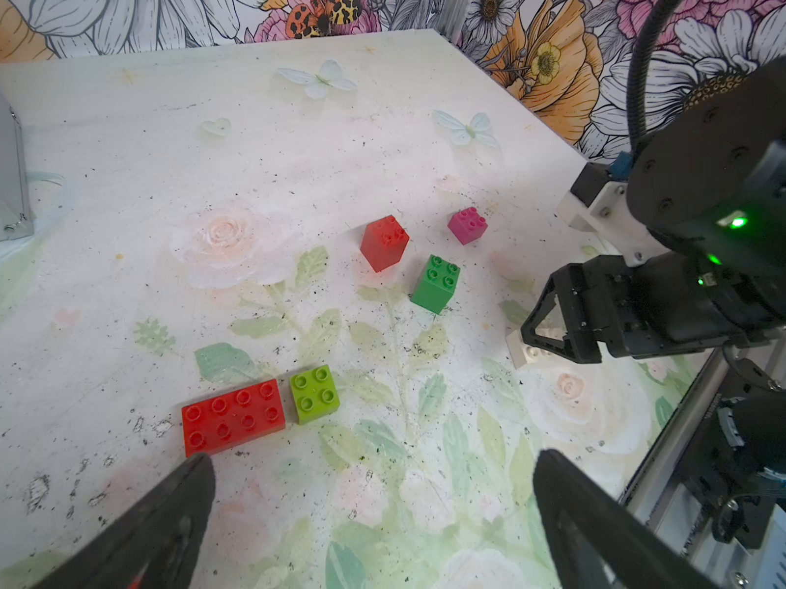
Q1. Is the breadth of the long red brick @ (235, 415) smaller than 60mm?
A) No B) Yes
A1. B)

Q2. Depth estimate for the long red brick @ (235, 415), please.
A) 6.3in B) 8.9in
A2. B)

